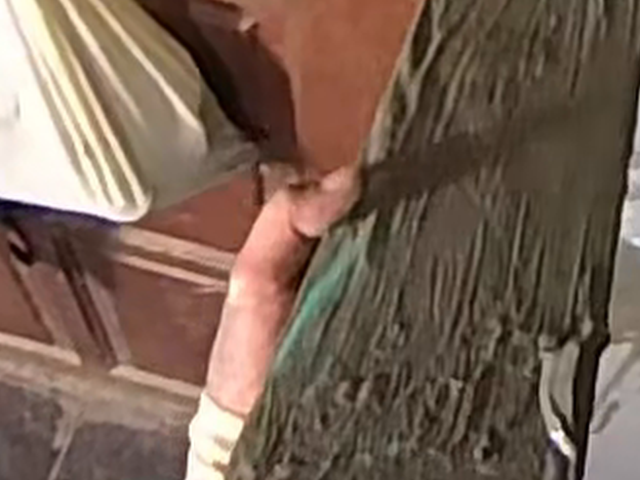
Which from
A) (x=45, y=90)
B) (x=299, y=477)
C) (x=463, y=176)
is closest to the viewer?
(x=299, y=477)

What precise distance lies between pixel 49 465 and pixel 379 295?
1.690 metres

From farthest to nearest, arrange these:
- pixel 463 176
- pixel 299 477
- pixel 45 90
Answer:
pixel 45 90 → pixel 463 176 → pixel 299 477

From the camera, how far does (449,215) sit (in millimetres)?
507

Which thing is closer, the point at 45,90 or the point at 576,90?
the point at 576,90

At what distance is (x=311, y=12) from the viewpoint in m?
0.965

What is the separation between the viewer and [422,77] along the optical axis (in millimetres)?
538

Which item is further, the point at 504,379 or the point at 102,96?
the point at 102,96

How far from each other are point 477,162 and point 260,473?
143 millimetres

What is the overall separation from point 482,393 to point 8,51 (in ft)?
1.904

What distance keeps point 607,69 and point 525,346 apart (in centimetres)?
12.3

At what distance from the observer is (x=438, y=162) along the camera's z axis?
0.517 meters

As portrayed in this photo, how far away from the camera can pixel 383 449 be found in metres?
0.463

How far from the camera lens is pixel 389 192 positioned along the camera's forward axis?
0.511 meters

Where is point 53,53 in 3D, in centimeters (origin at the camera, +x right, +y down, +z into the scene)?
(-17.6, -12.4, 91.6)

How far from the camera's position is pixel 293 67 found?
3.397 ft

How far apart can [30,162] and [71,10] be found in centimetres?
16.6

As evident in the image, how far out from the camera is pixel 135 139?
100.3 cm

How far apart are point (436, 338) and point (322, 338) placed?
0.129 ft

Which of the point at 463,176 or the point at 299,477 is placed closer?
the point at 299,477

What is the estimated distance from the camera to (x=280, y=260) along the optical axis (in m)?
0.506

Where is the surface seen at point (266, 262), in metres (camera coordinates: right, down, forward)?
(-0.020, 0.008, 0.506)

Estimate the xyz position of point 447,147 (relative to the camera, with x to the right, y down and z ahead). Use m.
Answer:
(0.048, -0.035, 0.521)
